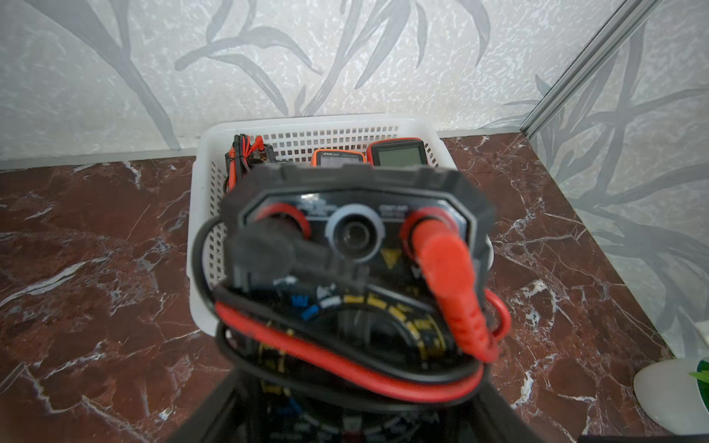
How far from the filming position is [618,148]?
1.625ft

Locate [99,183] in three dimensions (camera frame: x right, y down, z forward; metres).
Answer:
(-0.402, -0.054, 0.393)

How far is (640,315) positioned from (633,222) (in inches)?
6.69

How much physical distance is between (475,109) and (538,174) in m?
0.19

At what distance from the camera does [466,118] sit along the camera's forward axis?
0.59m

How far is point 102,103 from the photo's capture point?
0.37 m

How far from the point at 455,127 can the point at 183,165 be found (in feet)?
1.92

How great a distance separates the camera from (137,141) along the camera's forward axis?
0.44 metres

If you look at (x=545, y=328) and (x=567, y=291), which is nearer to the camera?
(x=545, y=328)

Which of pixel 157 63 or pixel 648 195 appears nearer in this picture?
pixel 157 63

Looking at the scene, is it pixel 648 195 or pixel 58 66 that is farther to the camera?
pixel 648 195

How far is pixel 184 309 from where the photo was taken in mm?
329

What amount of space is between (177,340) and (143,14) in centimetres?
37.9

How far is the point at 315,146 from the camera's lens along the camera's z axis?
401mm

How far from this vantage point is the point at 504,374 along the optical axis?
35.1 centimetres

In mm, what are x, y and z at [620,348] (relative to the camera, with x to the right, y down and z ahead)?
(425, 191, 394)

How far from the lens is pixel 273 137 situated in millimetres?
374

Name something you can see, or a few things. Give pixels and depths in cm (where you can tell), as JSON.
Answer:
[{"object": "basket", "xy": [307, 121]}, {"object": "black meter", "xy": [353, 238]}, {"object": "dark meter", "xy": [249, 157], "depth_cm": 34.0}]
